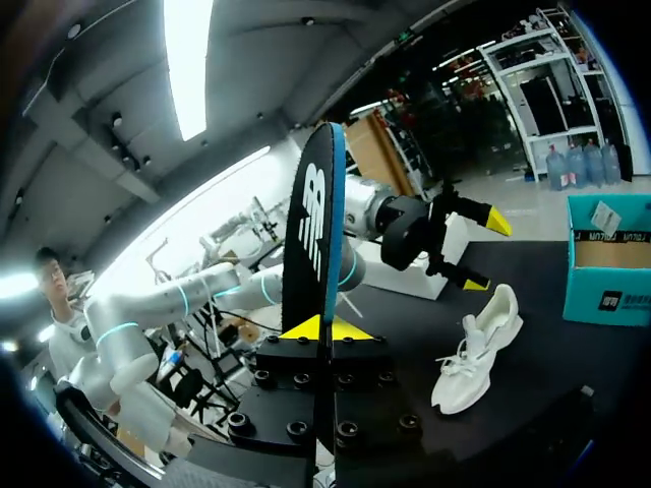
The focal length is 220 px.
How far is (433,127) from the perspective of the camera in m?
3.759

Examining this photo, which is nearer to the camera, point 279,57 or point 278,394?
point 278,394

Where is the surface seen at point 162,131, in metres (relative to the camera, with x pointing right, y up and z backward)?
(-2.630, 1.725, -2.389)

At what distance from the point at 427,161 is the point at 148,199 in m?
5.456

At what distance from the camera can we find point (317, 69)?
10.644ft

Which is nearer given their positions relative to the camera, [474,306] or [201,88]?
[474,306]

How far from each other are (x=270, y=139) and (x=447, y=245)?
5.024 metres

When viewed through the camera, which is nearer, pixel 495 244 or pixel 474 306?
pixel 474 306

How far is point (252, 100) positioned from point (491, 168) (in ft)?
15.229

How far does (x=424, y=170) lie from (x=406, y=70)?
242.7 centimetres

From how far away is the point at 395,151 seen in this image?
10.531ft

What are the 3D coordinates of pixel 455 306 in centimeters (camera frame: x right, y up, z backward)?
(36.2, -18.9, -50.3)

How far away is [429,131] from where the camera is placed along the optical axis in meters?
3.572

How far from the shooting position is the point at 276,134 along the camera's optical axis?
4.713 meters

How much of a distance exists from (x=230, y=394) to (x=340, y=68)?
193.59 inches

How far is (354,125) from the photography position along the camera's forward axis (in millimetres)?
3320

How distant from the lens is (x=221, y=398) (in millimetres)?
1598

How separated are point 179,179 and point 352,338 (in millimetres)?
5158

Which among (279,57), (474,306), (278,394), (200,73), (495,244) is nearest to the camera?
(278,394)

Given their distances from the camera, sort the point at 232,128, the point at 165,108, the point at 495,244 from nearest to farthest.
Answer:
1. the point at 495,244
2. the point at 165,108
3. the point at 232,128

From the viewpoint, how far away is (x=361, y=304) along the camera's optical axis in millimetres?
787

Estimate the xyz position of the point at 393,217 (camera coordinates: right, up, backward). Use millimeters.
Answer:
(94, 31, -289)

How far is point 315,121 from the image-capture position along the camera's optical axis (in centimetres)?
479.7
